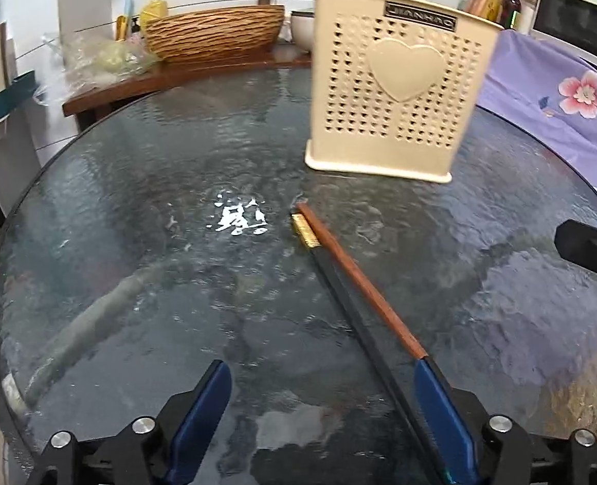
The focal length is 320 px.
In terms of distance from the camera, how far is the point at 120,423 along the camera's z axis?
113 millimetres

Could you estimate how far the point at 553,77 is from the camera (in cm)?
58.4

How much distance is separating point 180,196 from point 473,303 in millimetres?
228

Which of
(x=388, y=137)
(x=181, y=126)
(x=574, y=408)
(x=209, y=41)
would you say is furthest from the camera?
(x=209, y=41)

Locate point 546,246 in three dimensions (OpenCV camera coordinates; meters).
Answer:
(0.215, -0.003, 0.213)

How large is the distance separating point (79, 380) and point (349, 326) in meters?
0.150

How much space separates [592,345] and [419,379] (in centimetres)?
16.8

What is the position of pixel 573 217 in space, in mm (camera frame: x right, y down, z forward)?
(308, -40, 256)

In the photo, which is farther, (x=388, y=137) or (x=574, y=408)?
(x=388, y=137)

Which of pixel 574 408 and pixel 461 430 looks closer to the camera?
pixel 461 430

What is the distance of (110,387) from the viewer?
12.7 cm

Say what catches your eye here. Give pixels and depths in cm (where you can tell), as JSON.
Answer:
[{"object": "hard white glint", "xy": [238, 218], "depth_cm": 22.1}, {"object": "cutlery holder", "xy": [397, 86], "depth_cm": 21.0}, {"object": "glass table", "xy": [202, 292]}]

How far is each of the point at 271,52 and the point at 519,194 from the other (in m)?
0.764

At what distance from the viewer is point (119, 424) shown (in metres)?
0.113

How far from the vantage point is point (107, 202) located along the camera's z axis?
241 millimetres

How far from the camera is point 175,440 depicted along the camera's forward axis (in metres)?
0.063

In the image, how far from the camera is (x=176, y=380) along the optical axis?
0.435ft

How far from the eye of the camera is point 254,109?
1.296 feet
